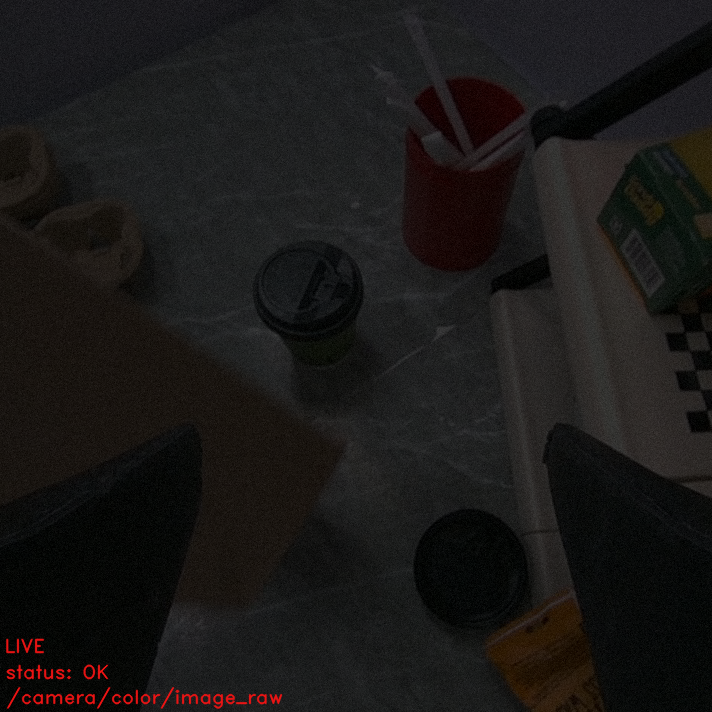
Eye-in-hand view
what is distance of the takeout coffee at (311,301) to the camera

48cm

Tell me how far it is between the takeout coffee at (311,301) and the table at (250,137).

32cm

